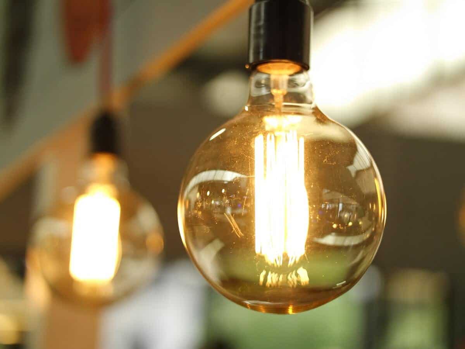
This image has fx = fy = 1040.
The 3D distance between the surface at [222, 251] and the glowing filament at [279, 197] comes to 4.7 cm.
The round glass globe at [282, 209] and the black bulb socket at [105, 134] are 65.3 cm apart.
The depth of the round glass globe at [282, 209] is 60.6 cm.
